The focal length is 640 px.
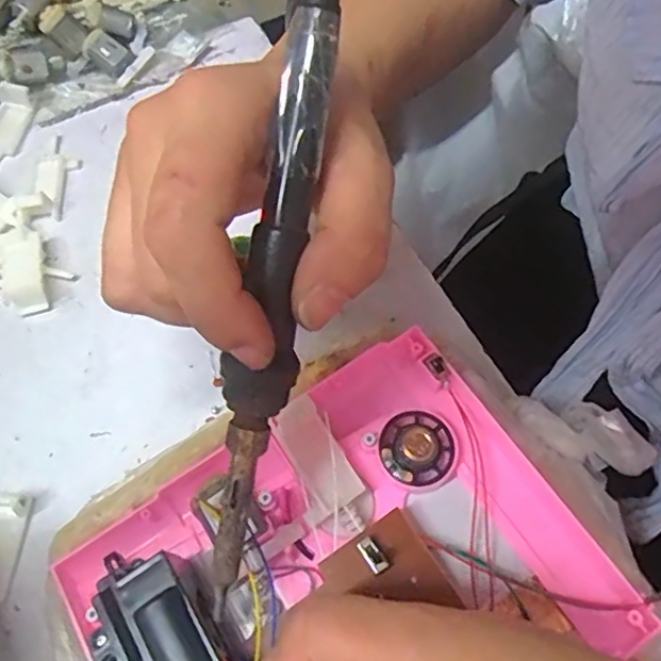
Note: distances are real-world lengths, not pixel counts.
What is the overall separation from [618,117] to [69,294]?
26.2 cm

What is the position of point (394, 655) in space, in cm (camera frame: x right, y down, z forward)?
(1.6, 8.2, 16.6)

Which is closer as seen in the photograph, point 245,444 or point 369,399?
point 245,444

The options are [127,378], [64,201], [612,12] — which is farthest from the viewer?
[64,201]

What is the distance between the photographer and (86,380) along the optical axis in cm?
29.8

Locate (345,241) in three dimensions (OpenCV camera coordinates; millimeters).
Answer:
(4, -25, 175)

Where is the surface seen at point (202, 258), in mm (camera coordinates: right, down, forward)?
(-31, -18, 154)

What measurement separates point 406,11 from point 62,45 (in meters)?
0.216

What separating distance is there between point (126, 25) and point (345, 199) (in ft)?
0.905

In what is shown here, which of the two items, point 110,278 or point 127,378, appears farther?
point 127,378

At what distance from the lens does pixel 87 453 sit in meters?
0.283

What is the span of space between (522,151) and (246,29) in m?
0.529

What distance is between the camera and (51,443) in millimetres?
284

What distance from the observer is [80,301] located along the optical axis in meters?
0.317

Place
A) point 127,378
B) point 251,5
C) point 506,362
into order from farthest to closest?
1. point 251,5
2. point 506,362
3. point 127,378

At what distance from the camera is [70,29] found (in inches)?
14.33

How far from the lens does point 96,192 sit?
1.133 feet

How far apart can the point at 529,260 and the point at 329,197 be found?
0.234 m

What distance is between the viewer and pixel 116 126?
1.205 ft

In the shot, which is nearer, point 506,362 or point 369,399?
point 369,399

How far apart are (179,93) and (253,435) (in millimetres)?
99

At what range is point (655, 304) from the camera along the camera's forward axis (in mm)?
258

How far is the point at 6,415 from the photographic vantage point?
0.949 ft
